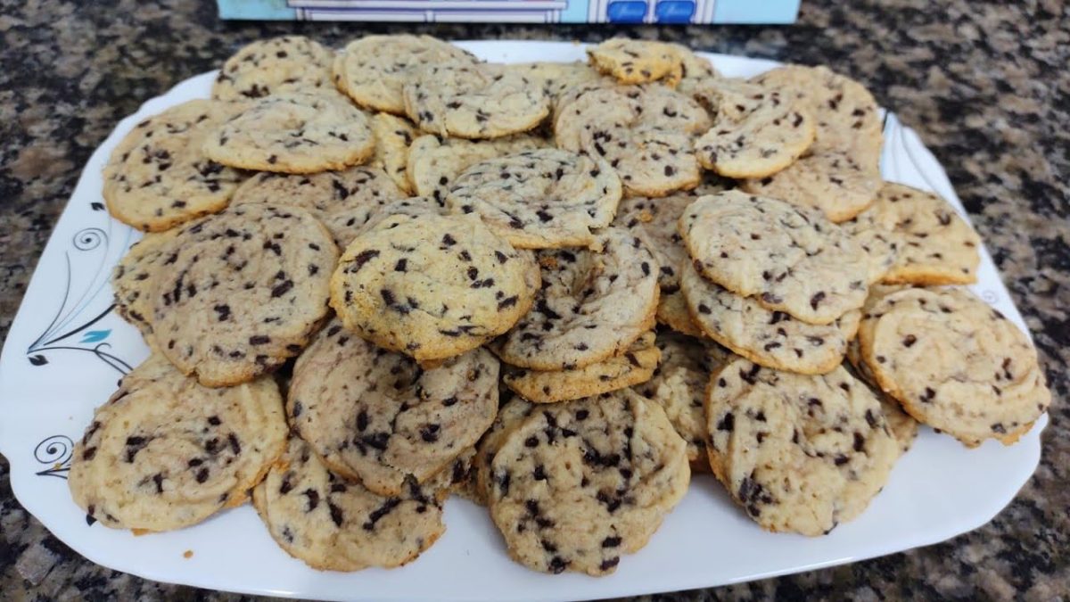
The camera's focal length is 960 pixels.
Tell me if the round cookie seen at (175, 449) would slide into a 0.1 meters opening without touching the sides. Yes.
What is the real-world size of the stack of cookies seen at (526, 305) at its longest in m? 0.303 meters.
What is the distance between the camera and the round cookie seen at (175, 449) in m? 0.305 meters.
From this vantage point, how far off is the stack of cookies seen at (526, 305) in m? 0.312 meters.
